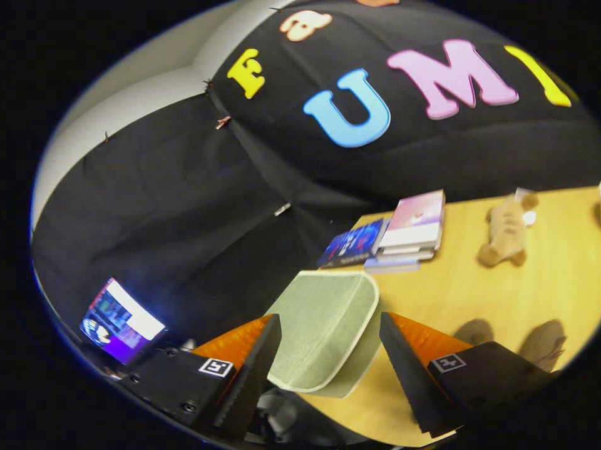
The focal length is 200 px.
[request] I want to know how far the spot at pixel (193, 331) is from the camera. (Unit: cm) A rough figure will do. Reply in plain English.
[reply] I'd say 82 centimetres.
[request] Check: the spot at pixel (476, 149) nearer than 20 centimetres to camera?
[reply] No.
[request] Figure out whether the spot at pixel (206, 262) or the spot at pixel (465, 117) is nearer the camera. Reply in plain English.
[reply] That would be the spot at pixel (465, 117).
